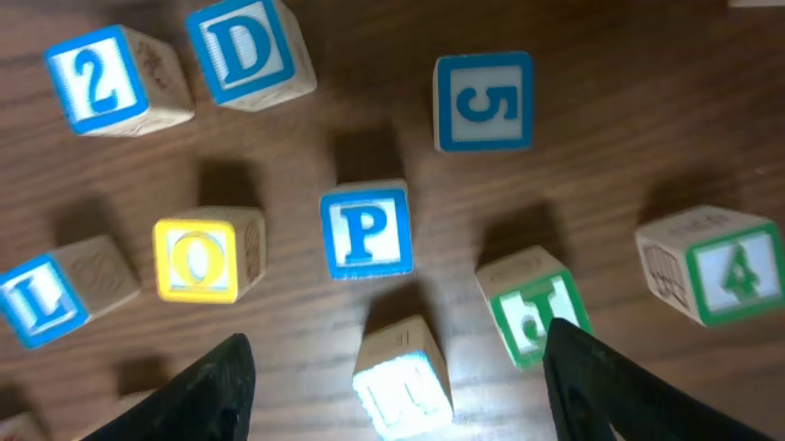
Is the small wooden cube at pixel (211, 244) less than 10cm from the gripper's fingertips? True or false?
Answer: true
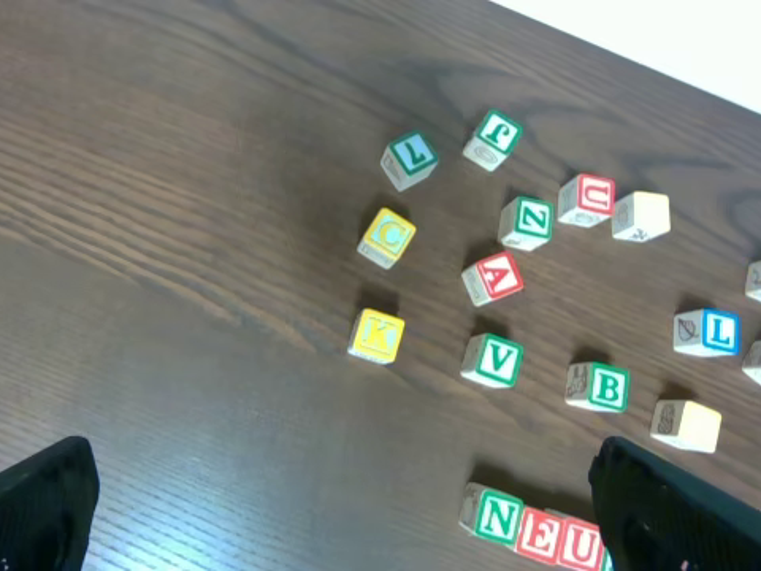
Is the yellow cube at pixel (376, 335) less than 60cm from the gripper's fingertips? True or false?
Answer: true
